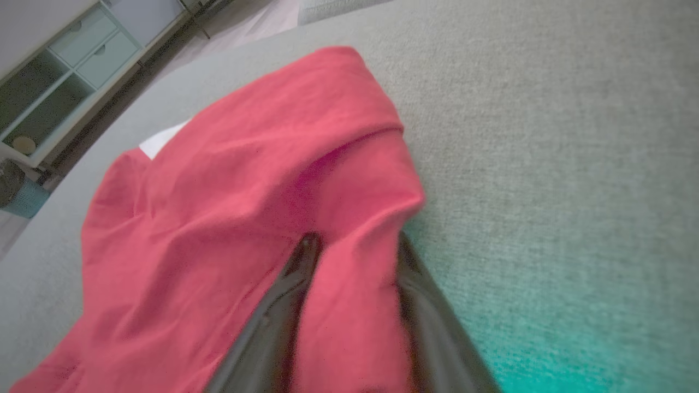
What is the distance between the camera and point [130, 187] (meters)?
Maybe 0.150 meters.
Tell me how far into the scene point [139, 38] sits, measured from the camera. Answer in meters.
1.733 meters, roughly.
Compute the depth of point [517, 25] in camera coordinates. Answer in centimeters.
Maybe 14.7 centimeters.
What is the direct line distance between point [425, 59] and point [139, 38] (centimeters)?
They're about 241.7 centimeters apart.
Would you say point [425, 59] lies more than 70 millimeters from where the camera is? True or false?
true
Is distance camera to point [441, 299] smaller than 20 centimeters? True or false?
true
